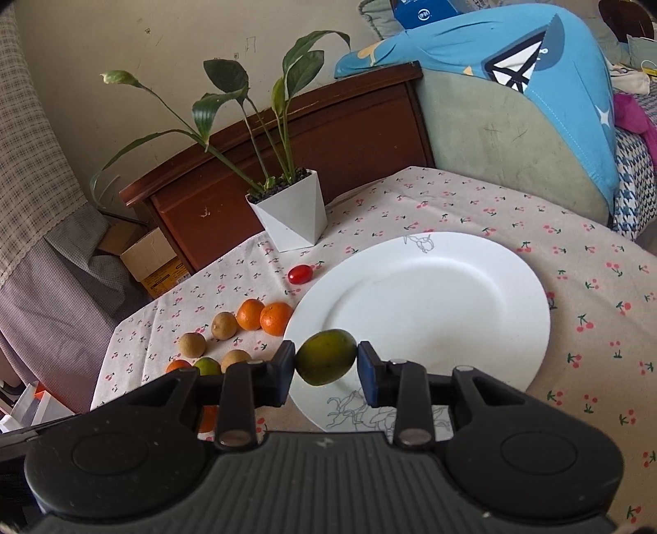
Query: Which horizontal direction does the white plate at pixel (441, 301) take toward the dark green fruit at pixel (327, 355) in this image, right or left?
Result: left
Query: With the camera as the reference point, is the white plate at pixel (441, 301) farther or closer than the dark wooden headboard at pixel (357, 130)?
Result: closer
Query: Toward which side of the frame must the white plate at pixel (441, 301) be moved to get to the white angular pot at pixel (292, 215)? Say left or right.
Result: left
